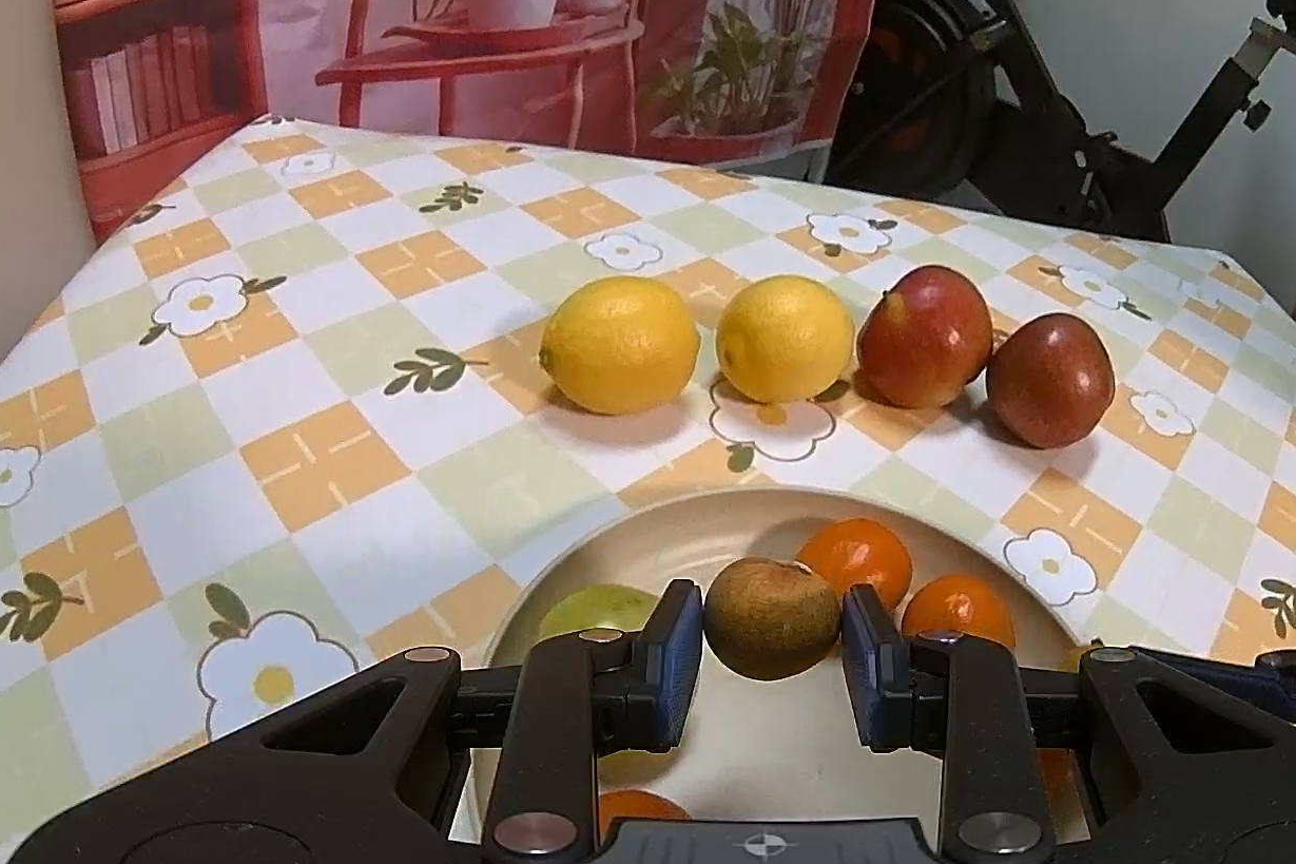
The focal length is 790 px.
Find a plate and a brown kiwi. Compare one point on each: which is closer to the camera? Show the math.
Plate: at (768, 751), depth ≈ 22.2 cm
Brown kiwi: at (773, 617), depth ≈ 14.3 cm
Depths: 14.3 < 22.2
Closer: brown kiwi
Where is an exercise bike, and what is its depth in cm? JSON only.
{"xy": [926, 122], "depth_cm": 138.4}
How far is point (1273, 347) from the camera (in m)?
0.522
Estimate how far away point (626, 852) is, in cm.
5.6
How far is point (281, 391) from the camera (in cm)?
29.5
